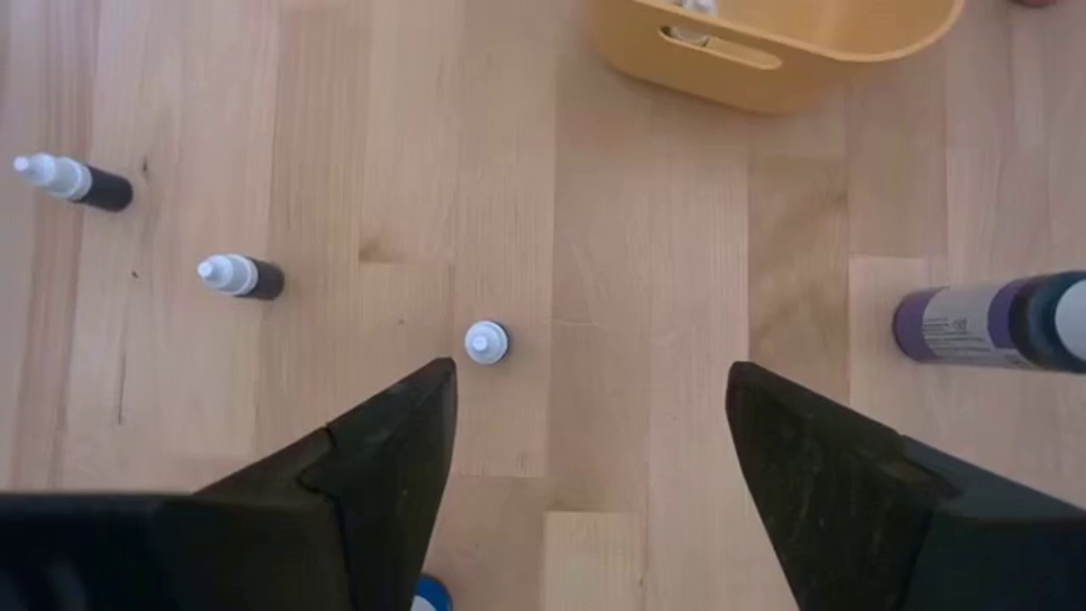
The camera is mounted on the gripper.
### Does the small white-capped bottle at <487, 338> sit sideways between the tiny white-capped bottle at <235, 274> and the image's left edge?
no

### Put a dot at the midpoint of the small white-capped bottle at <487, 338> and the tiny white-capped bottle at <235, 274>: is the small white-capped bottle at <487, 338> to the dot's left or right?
right

